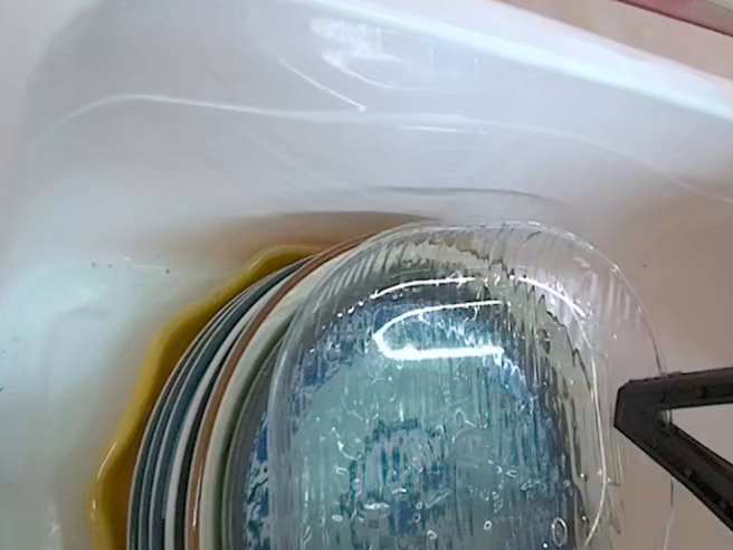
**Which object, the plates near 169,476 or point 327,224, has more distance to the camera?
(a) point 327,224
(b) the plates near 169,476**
(a) point 327,224

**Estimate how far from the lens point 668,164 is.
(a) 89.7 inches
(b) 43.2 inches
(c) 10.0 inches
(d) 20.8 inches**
(c) 10.0 inches

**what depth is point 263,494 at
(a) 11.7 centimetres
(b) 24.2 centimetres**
(b) 24.2 centimetres

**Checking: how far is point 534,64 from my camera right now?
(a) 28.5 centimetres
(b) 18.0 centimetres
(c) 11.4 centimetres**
(b) 18.0 centimetres

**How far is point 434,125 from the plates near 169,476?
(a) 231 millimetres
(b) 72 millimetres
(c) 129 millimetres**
(c) 129 millimetres

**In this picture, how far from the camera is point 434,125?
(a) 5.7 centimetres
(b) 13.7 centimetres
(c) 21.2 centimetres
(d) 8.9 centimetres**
(c) 21.2 centimetres

